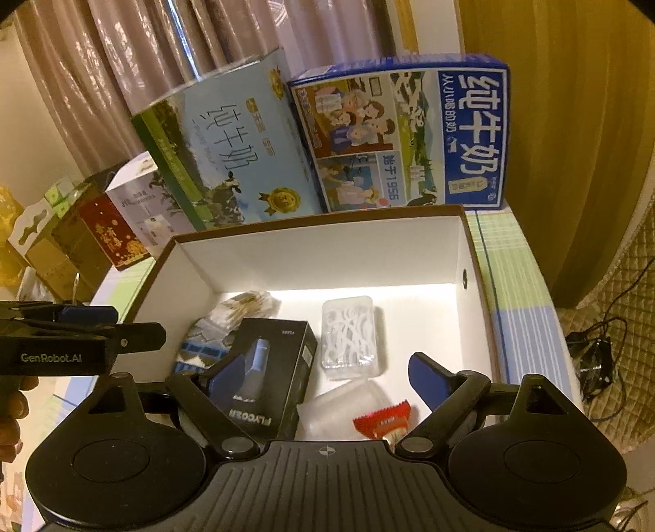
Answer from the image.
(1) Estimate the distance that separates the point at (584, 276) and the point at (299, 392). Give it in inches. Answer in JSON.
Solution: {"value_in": 33}
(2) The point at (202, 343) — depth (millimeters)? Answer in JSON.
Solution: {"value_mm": 346}
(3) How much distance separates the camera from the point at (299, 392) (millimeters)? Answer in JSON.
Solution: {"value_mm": 287}
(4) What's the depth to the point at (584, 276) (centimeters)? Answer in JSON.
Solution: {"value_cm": 64}
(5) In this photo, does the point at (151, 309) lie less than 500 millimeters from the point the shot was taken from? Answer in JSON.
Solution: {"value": true}
